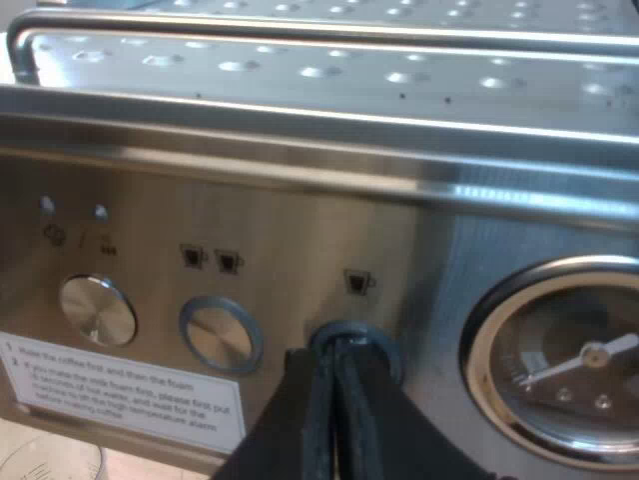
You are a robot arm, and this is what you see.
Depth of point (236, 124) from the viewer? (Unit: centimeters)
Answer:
around 11.4 cm
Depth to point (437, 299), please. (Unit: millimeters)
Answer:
around 117 mm
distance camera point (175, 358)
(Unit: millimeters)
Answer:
around 141 mm
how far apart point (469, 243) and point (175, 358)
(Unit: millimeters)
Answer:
around 73 mm
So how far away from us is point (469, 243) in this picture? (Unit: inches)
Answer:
around 4.3 in
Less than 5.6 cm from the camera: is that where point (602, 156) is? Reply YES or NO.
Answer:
NO
